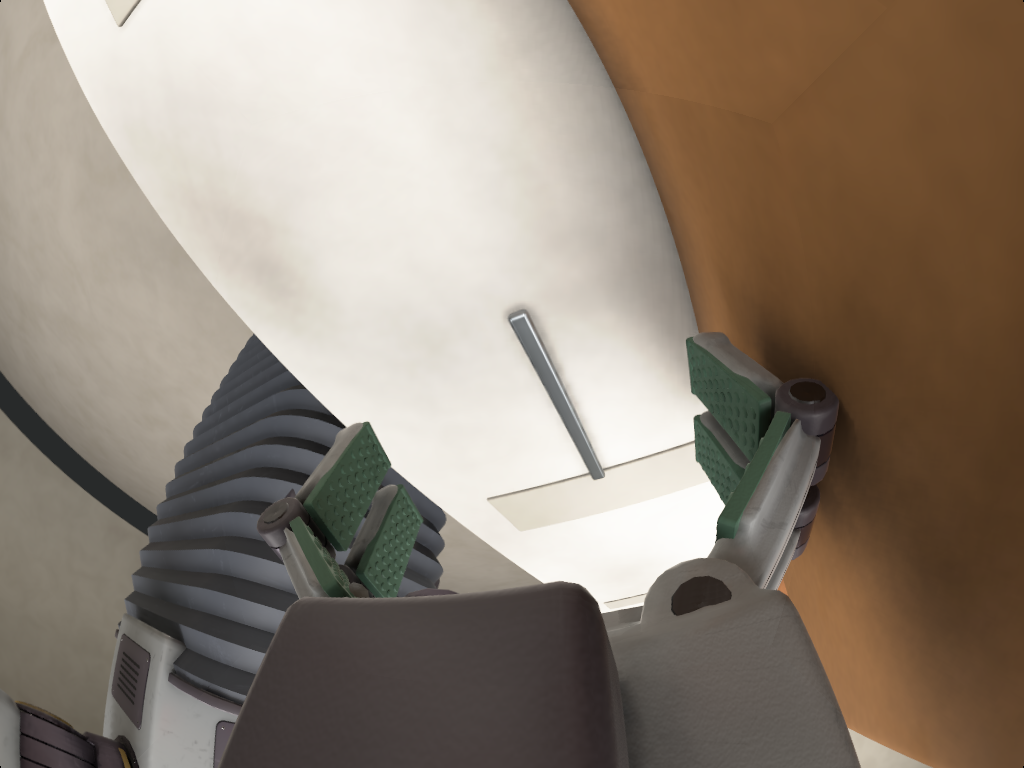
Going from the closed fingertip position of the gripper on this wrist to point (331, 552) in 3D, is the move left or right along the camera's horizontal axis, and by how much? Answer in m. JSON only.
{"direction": "left", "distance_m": 0.063}

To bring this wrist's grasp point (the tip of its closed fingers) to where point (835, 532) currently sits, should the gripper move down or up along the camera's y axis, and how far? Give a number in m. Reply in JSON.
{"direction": "down", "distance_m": 0.021}

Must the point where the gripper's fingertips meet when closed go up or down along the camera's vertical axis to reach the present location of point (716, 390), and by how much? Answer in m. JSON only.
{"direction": "up", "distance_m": 0.019}

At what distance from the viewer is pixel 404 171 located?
14.6 centimetres

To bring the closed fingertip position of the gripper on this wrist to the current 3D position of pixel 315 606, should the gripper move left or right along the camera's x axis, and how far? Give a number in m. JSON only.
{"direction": "left", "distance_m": 0.028}

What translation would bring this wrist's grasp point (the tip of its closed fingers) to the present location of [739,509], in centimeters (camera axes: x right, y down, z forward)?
(2.7, -0.1, -8.2)

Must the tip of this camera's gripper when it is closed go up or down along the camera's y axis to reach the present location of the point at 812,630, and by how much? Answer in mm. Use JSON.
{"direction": "down", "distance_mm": 84}

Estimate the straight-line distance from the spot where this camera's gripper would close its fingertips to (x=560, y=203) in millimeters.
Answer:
107

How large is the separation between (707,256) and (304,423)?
1.245ft

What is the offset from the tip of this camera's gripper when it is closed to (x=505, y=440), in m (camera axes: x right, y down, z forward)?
(-0.014, 0.020, 0.145)

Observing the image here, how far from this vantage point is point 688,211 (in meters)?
0.121

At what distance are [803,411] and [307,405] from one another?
0.426m

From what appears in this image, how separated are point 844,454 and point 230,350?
1.580 metres

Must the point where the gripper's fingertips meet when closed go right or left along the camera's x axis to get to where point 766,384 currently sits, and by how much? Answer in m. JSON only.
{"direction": "right", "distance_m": 0.052}

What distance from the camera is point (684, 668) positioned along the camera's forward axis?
1.25 inches

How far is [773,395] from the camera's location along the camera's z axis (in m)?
0.078

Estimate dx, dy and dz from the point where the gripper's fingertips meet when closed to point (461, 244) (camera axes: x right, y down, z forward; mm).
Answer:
(-33, -87, 39)

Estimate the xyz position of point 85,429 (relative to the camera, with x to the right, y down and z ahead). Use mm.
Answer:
(-3085, 329, 1526)

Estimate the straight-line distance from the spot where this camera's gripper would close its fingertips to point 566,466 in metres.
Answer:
0.182

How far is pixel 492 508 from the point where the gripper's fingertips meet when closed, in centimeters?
24.2
